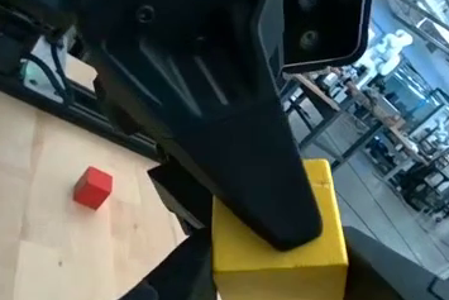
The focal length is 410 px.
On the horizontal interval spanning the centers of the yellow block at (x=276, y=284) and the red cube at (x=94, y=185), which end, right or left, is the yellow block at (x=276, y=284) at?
right
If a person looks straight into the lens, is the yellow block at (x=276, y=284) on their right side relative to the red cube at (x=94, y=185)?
no
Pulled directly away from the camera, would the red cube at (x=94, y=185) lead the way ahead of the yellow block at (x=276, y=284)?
yes
